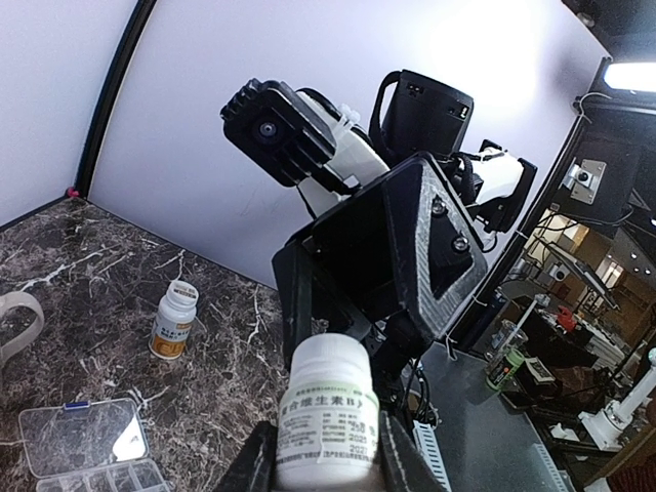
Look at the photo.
Given the fingertips' 0.5 m straight-line range, does the mug lie in range?
a. No
b. Yes
b. Yes

Left or right: which way does the bottle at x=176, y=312 travel to reach the mug in this shot?
a. left
b. right
a. left

The bottle stays put while the mug is moved to it. Is that move closer to the camera or farther from the camera?
a. farther
b. closer
a. farther

